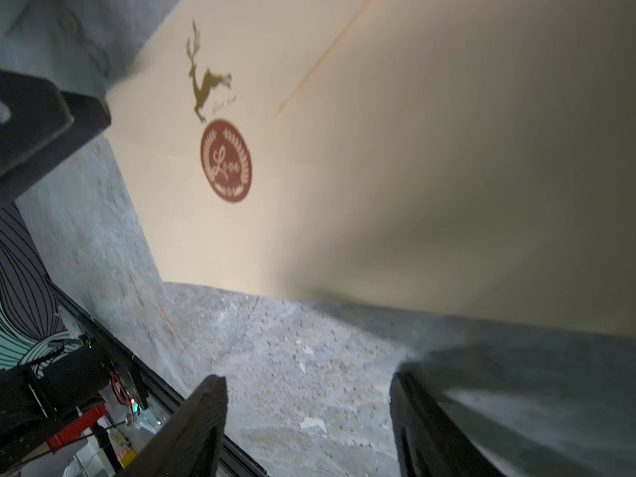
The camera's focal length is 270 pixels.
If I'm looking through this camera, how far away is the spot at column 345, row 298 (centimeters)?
9.6 centimetres
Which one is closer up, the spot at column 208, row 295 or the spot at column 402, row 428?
The spot at column 402, row 428
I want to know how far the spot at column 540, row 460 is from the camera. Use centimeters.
8.1 centimetres
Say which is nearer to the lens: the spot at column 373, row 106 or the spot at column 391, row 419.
The spot at column 373, row 106
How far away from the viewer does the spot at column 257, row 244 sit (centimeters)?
11.0 centimetres
